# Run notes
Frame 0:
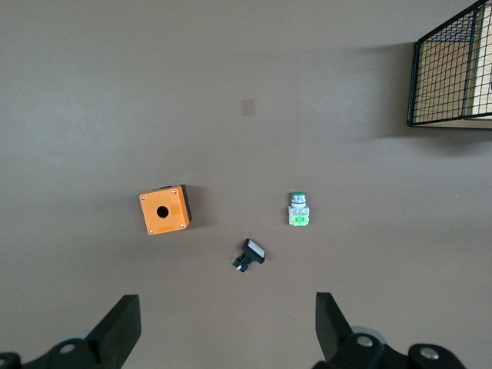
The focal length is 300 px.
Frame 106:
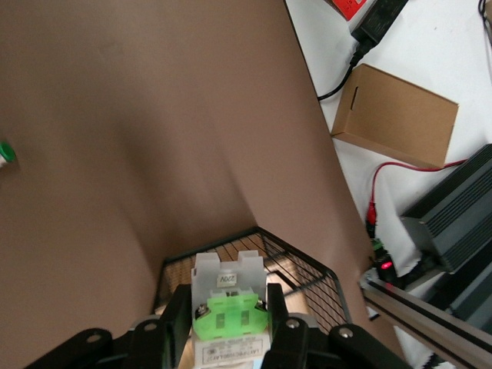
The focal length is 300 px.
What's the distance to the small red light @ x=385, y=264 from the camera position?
Approximately 52.0 cm.
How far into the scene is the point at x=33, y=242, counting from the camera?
Its depth is about 41.4 cm.
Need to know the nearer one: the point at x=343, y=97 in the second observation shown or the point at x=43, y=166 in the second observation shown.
The point at x=43, y=166 in the second observation shown is nearer the lens.
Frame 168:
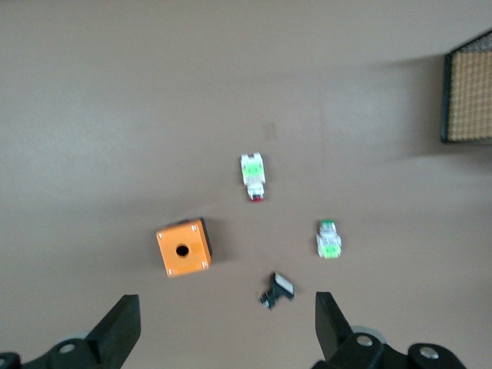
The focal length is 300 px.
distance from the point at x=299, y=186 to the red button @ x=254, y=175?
Roughly 8.9 cm.
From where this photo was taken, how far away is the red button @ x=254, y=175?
That's 51.6 cm.
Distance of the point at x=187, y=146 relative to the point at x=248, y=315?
Around 33.9 cm, point to point.
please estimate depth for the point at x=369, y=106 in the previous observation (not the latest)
It's 48.2 cm away.
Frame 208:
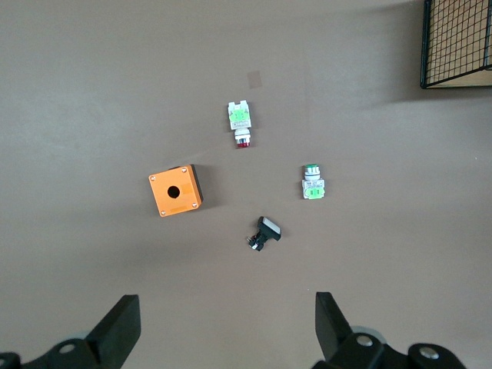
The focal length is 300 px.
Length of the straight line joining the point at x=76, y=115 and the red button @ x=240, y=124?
Somewhere around 31.3 cm.
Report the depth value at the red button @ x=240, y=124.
Around 54.0 cm.
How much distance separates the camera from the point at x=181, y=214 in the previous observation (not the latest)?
I'd estimate 54.8 cm.
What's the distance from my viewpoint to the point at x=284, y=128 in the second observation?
Roughly 49.0 cm from the viewpoint.
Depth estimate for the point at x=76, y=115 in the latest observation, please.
About 56.1 cm from the camera.
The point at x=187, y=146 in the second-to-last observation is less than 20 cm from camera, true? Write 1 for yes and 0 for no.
0
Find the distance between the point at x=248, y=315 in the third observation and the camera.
It's 57.0 cm away.
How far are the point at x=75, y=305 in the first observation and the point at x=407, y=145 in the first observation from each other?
I'd say 76.2 cm.
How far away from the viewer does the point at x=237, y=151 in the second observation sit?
Looks like 47.4 cm.
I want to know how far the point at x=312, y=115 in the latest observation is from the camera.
Somewhere near 56.3 cm.
